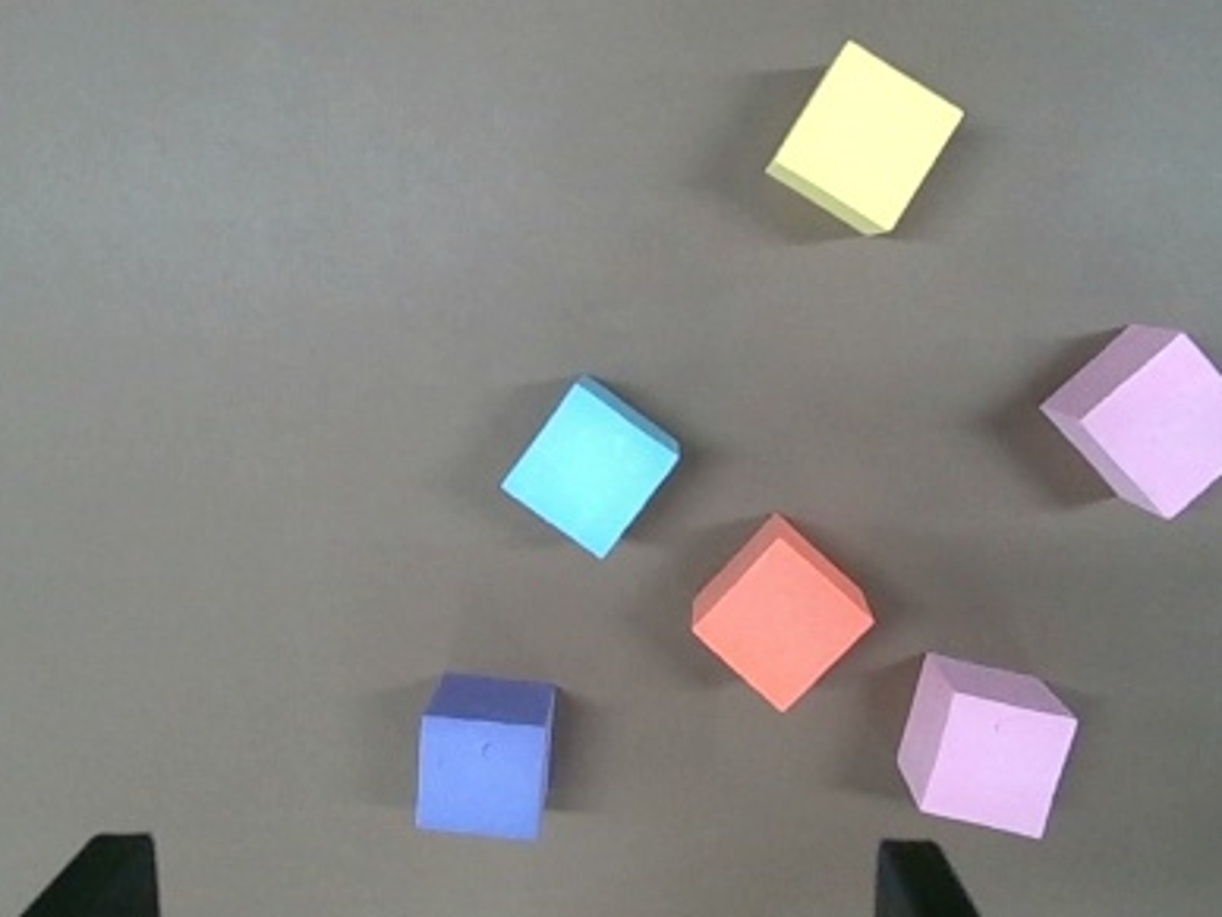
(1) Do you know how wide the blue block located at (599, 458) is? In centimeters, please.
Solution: Somewhere near 5.8 cm.
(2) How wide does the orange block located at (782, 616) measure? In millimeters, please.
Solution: Close to 66 mm.
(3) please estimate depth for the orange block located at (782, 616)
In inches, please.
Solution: 22.5 in from the camera.
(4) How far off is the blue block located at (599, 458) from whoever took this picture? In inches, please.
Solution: Its depth is about 22.3 in.
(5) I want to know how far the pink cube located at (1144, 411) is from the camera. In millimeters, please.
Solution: That's 547 mm.
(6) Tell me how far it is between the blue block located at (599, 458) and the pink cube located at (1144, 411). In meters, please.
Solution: About 0.247 m.
